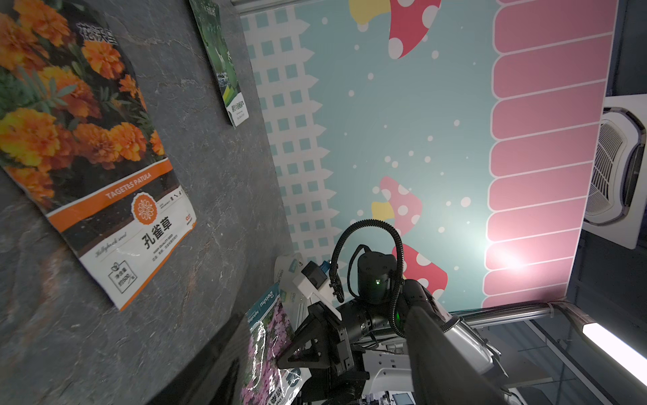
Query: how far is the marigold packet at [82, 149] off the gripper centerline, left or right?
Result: left by 15.3 cm
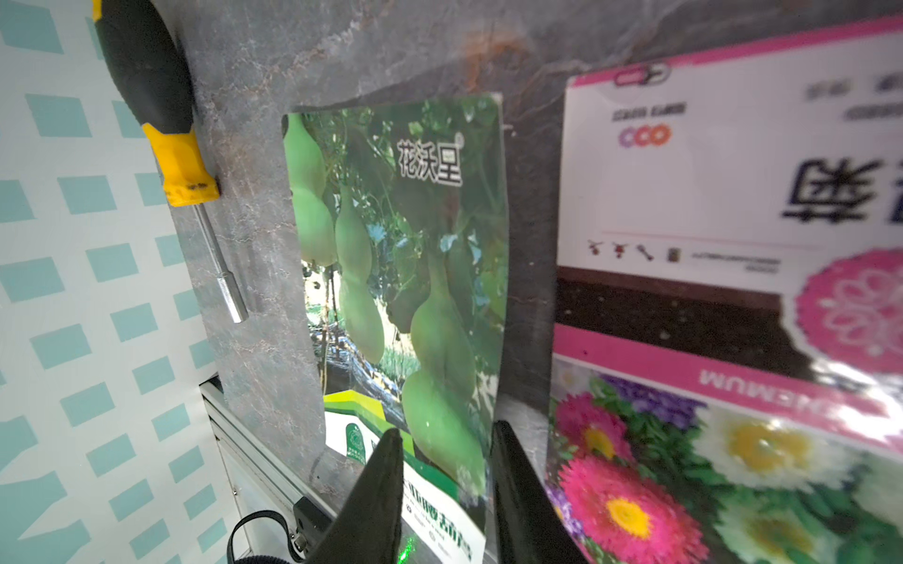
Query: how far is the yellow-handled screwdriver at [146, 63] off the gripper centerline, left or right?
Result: left by 15.5 cm
